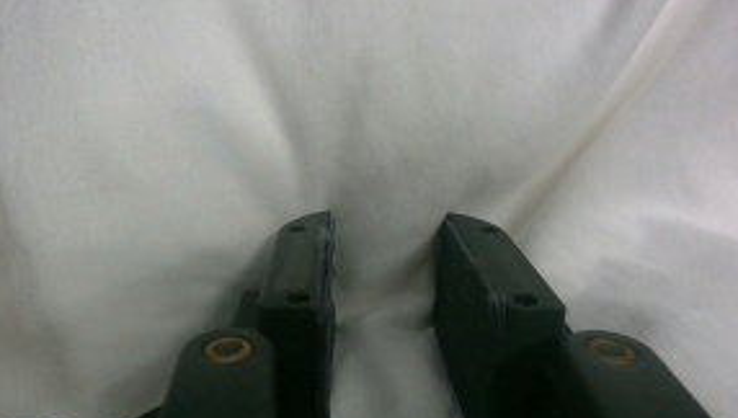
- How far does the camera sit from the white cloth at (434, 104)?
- Depth: 9.6 centimeters.
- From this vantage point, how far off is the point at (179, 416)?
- It's about 5.8 centimeters away.
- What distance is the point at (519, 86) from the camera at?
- It's 9.9 centimeters away.
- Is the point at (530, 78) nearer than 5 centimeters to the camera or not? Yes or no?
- No.
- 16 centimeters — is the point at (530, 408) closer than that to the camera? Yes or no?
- Yes.
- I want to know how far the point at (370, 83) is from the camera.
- Approximately 9.3 centimeters.
